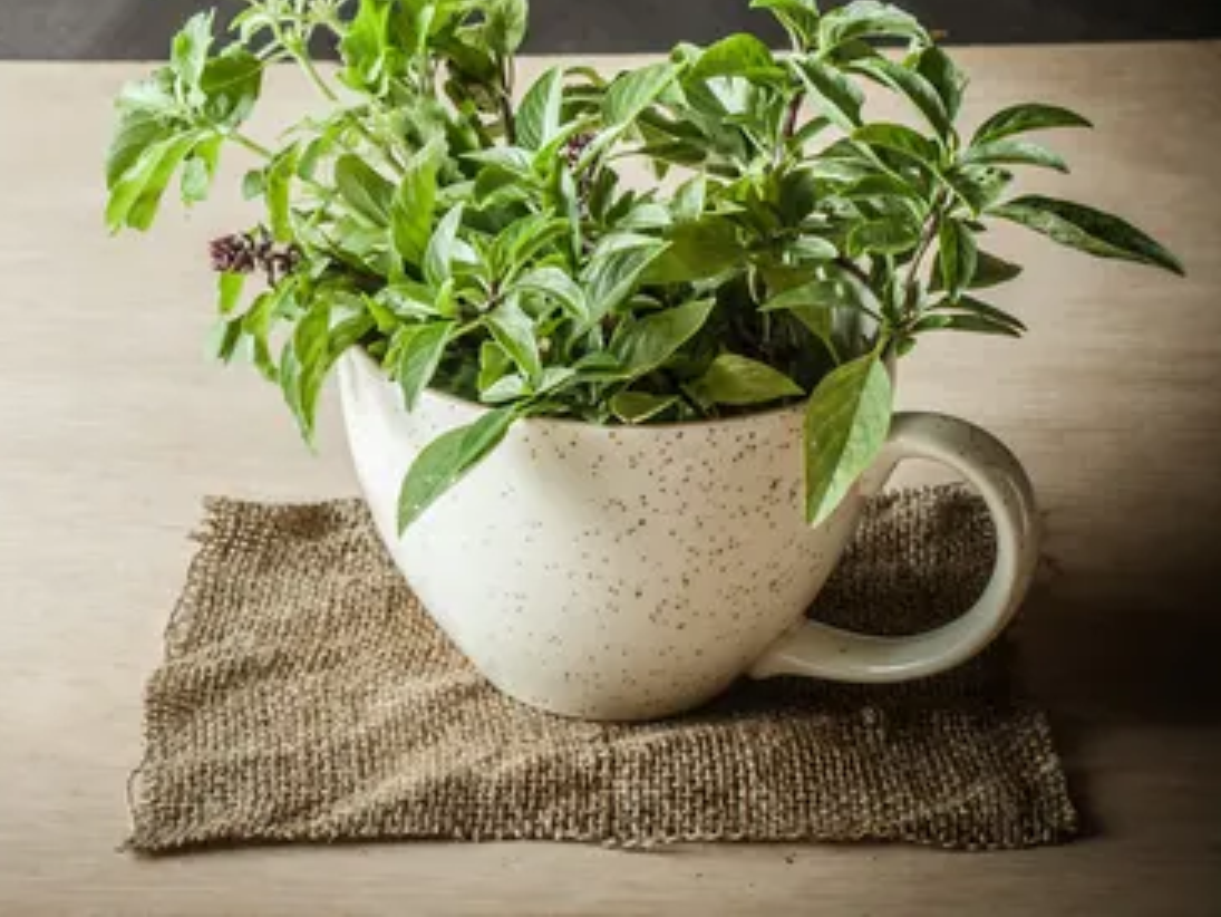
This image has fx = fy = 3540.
**Question:** How far should the jaws open to grab the cup handle? Answer in a sentence.
**Answer:** The cup handle is roughly 41 millimetres across.

**Question:** how long the white ceramic cup seen at (660, 550) in real life
Answer in a sentence.
**Answer:** The estimated length of the white ceramic cup seen at (660, 550) is 132 millimetres.

**Question:** Compute the real length of the burlap cloth. Answer in a sentence.
**Answer:** In real life, the burlap cloth is about 188 millimetres long.

